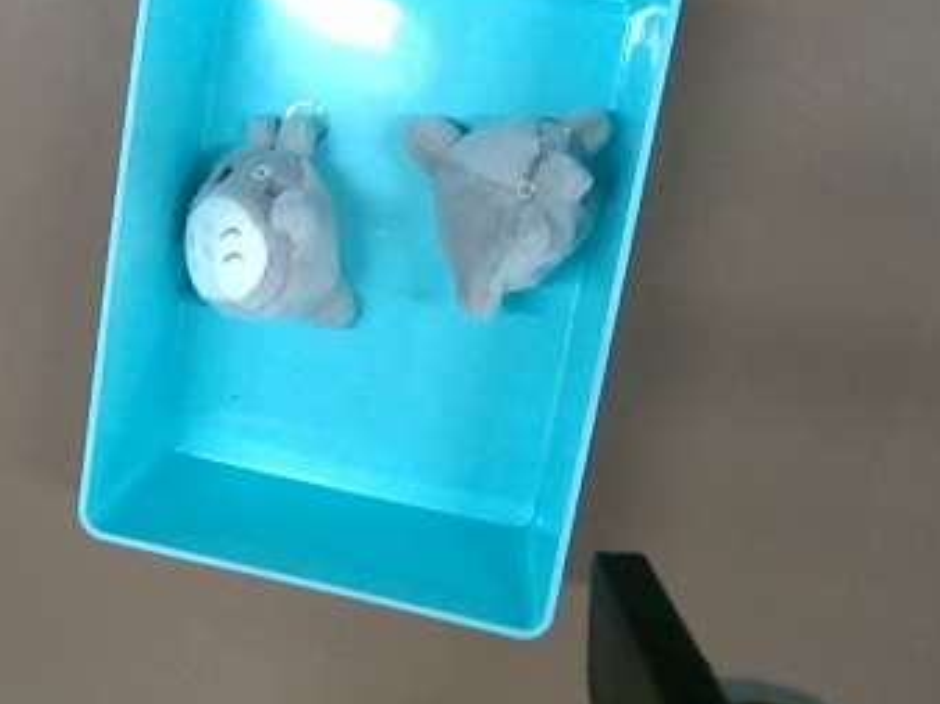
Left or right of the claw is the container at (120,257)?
left

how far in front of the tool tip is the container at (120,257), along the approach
14.6in

